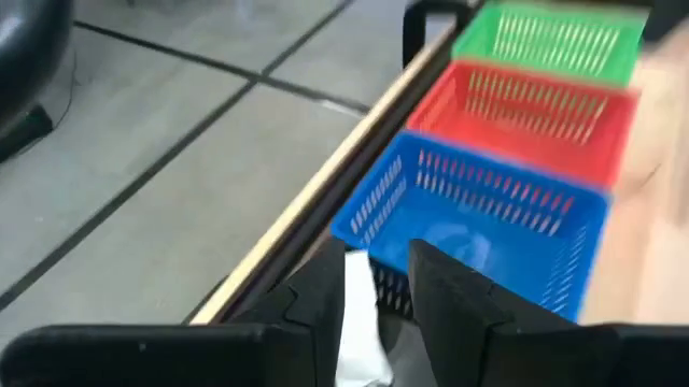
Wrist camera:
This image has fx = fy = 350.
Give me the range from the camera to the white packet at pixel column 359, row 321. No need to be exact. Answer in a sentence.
The depth at the white packet at pixel column 359, row 321 is 222 millimeters.
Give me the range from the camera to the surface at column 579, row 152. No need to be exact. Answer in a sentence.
The depth at the surface at column 579, row 152 is 314 millimeters.
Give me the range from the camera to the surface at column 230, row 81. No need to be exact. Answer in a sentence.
The depth at the surface at column 230, row 81 is 2096 millimeters.
